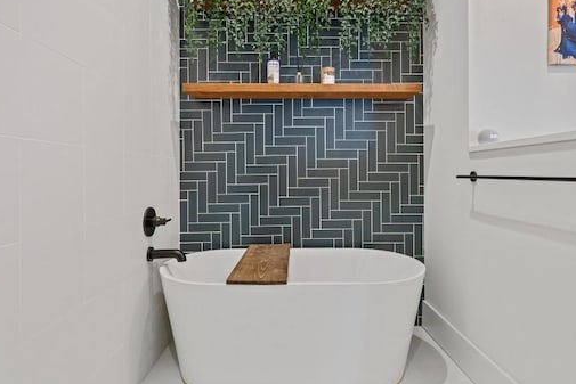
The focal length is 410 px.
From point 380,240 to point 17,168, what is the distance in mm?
2057

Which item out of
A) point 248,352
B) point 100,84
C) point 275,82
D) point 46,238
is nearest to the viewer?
point 46,238

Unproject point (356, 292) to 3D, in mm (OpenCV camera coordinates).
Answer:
(284, 413, 1708)

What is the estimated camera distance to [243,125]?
2.59 m

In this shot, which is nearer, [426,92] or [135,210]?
[135,210]

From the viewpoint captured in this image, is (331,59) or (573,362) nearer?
(573,362)

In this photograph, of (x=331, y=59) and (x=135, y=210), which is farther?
(x=331, y=59)

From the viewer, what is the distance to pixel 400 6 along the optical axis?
231 centimetres

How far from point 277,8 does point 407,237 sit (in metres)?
1.61

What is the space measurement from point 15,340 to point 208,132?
172 cm

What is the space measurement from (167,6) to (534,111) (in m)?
2.02

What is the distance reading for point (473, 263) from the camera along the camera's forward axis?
6.23ft

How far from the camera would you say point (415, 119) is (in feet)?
8.47

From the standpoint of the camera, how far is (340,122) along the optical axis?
2585 millimetres

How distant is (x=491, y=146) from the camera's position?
67.3 inches

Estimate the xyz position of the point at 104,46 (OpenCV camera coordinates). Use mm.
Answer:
(-679, -541, 1507)

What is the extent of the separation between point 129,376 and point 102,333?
1.28 feet

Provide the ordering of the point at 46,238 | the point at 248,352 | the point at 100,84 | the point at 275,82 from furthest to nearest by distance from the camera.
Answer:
the point at 275,82
the point at 248,352
the point at 100,84
the point at 46,238

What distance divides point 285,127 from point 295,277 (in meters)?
0.94

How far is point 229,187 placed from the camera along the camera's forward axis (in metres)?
2.62

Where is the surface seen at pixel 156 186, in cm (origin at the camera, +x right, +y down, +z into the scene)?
(-68, -3, 215)

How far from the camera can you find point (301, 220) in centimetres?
263

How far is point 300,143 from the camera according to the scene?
2600mm
